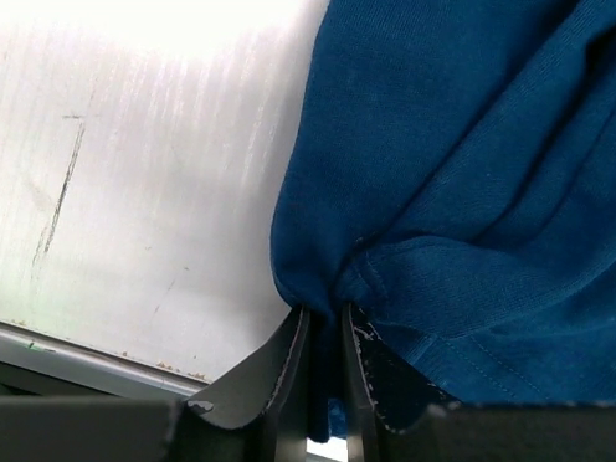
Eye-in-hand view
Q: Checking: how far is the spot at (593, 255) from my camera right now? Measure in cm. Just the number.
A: 13.0
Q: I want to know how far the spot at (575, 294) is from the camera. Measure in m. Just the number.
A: 0.139
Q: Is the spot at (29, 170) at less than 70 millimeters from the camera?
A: No.
